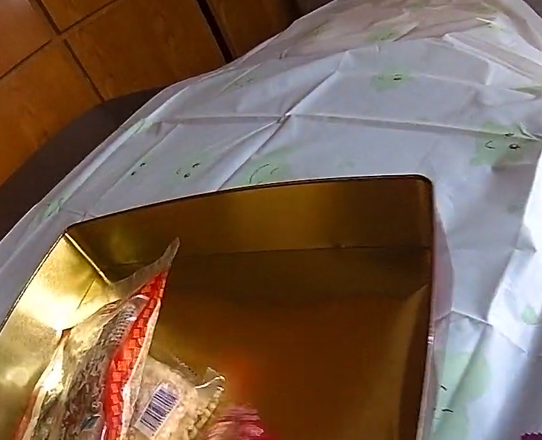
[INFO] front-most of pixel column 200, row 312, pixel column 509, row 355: pixel column 509, row 355
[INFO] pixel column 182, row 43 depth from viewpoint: 109.9 centimeters
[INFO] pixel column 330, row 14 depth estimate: 74.0 centimeters
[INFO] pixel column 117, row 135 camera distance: 61.6 centimeters
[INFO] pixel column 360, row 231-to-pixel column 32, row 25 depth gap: 54.4 centimeters
